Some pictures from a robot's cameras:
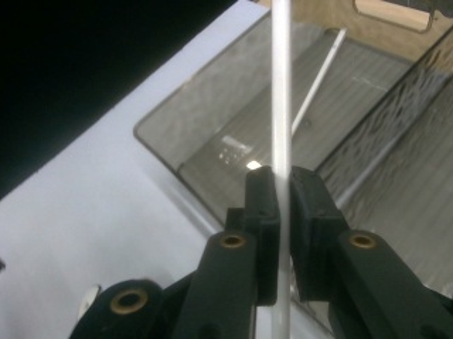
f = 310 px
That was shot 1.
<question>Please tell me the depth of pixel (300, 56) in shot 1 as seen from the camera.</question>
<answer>35.5 cm</answer>
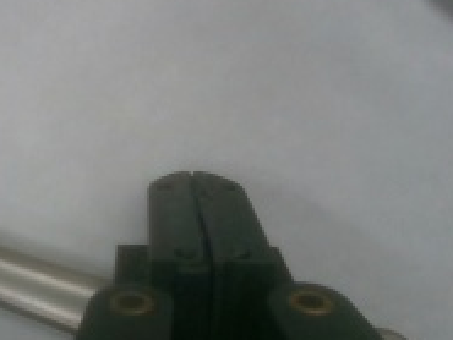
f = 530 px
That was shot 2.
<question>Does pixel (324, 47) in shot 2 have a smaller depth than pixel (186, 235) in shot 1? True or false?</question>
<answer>true</answer>
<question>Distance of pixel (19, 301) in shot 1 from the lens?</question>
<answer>32.0 cm</answer>
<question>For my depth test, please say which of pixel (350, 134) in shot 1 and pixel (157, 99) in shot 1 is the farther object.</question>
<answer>pixel (157, 99) in shot 1</answer>
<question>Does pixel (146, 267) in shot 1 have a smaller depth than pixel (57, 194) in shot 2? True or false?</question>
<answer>false</answer>
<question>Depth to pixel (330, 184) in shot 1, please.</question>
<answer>21.8 cm</answer>
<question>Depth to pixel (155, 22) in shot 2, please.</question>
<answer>12.1 cm</answer>
